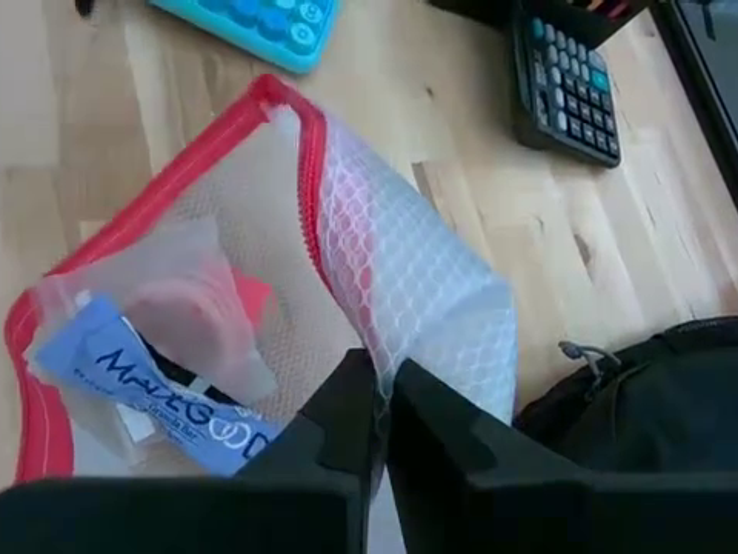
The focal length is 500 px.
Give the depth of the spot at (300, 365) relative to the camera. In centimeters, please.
approx. 28.2 centimeters
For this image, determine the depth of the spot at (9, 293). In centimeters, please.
approx. 23.2 centimeters
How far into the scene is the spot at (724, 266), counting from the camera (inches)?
approx. 19.3 inches
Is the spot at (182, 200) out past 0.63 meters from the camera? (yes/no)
no
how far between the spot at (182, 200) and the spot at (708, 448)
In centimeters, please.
approx. 35.8 centimeters
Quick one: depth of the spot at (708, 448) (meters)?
approx. 0.330 meters
